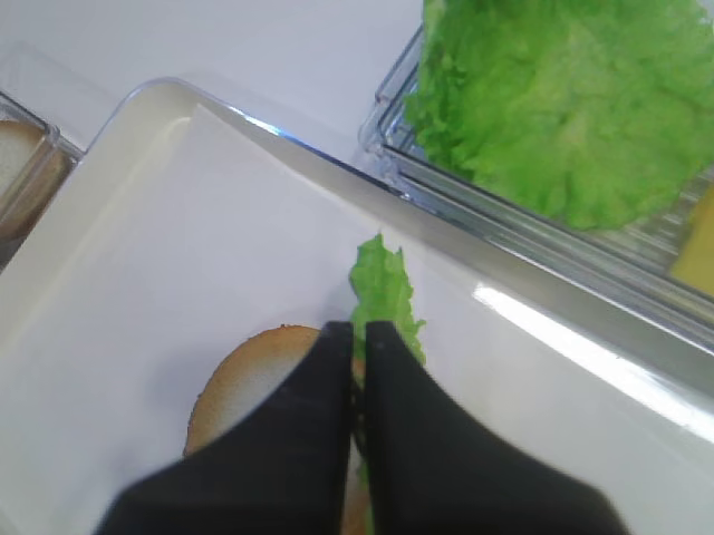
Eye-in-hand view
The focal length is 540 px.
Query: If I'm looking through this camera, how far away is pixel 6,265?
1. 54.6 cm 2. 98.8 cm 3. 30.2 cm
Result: 3.
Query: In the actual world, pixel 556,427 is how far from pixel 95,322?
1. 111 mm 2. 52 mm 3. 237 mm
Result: 3.
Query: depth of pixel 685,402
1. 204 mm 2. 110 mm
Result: 1.
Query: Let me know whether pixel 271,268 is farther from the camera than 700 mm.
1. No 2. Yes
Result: 1.
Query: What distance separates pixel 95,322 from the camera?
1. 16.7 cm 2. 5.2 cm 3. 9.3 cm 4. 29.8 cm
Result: 4.
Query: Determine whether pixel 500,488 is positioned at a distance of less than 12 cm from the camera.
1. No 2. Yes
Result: 2.
